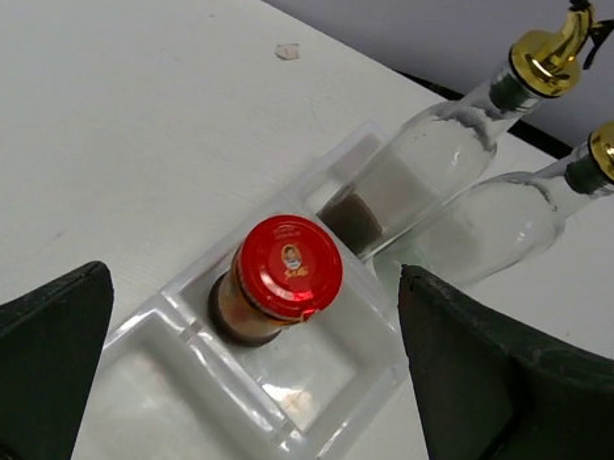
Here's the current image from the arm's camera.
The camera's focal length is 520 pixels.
Could you work out the distance between the point at (111, 76) and the red-capped jar @ (284, 267)?
Approximately 28.8 centimeters.
At what distance from the camera does the point at (159, 67) appear?
The point at (159, 67) sits about 49.3 centimeters away.
Next: depth of the point at (249, 83) minus depth of the point at (176, 452).
It's 14.4 centimeters deeper.
What's the depth to the red-capped jar @ (284, 267)?
Approximately 31.1 centimeters.
Which one's nearer, the point at (111, 76) or the point at (555, 92)?
the point at (555, 92)
Would the point at (455, 129) be more than 10 centimeters from the camera in this shot?
Yes.
How far does the camera sit from the point at (165, 130)?
Around 47.0 centimeters.
Let me check the distance from the point at (249, 83) to the point at (455, 129).
I get 27.4 centimeters.
